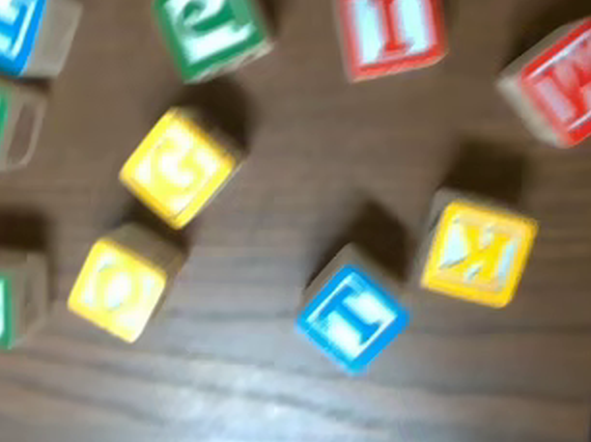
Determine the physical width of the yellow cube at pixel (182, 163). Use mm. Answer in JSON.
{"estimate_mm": 31}
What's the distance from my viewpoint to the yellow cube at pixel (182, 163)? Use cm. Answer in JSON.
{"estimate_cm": 21.8}
